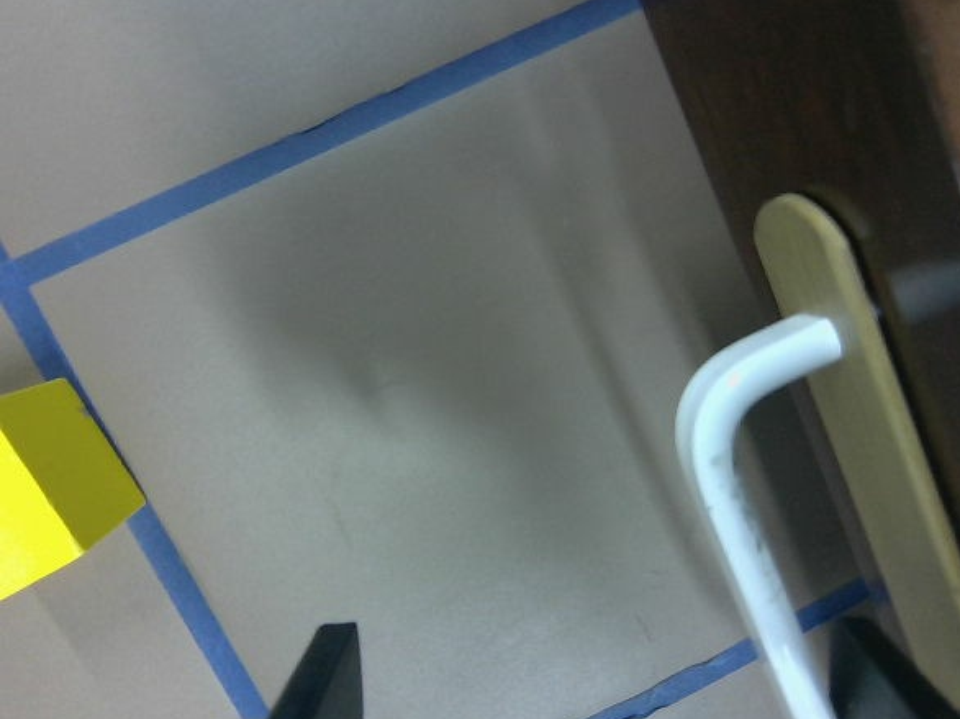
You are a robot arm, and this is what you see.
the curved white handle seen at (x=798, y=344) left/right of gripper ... Right
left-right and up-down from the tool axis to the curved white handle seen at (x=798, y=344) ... 4.4 cm right, then 6.1 cm up
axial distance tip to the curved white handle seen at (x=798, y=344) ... 0.5 cm
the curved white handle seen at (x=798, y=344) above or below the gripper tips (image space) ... Above
